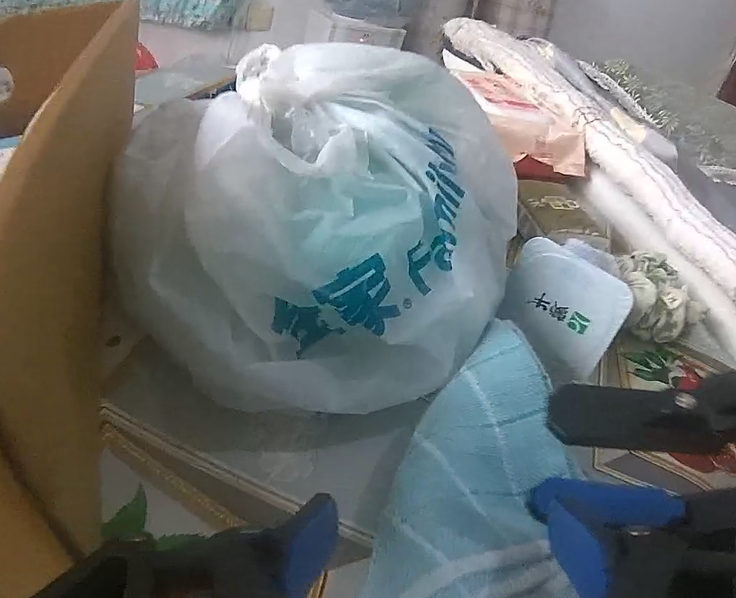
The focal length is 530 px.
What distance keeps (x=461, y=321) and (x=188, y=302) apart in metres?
0.11

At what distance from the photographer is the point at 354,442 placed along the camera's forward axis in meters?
0.22

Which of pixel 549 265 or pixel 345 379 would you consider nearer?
pixel 345 379

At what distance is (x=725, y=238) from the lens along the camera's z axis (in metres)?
0.35

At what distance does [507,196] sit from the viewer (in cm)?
27.8

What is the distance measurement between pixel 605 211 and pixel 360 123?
0.976 ft

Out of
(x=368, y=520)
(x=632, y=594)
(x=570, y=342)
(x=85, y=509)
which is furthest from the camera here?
(x=570, y=342)

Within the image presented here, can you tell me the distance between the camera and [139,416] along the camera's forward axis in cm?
21.1

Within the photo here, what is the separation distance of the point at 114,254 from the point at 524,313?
0.21 m

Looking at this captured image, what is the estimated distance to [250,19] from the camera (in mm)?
1691

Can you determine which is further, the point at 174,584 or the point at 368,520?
the point at 368,520

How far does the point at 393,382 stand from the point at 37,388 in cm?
13.5

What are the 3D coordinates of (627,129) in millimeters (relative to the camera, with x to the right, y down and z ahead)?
(259, -185, 496)

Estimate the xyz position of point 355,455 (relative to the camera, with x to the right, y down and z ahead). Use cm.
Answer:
(-0.6, 6.3, 21.1)

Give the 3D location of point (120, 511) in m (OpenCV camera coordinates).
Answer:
(-0.096, 0.075, 0.177)

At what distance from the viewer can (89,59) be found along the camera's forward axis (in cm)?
20.3

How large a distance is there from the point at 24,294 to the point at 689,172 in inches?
21.58

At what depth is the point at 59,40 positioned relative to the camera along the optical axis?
331 millimetres

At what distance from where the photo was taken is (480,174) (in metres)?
0.27

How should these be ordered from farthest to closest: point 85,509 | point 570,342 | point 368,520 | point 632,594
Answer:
1. point 570,342
2. point 368,520
3. point 85,509
4. point 632,594

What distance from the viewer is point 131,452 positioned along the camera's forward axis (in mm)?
198

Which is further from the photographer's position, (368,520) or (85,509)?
(368,520)

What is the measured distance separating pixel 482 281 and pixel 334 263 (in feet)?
0.22
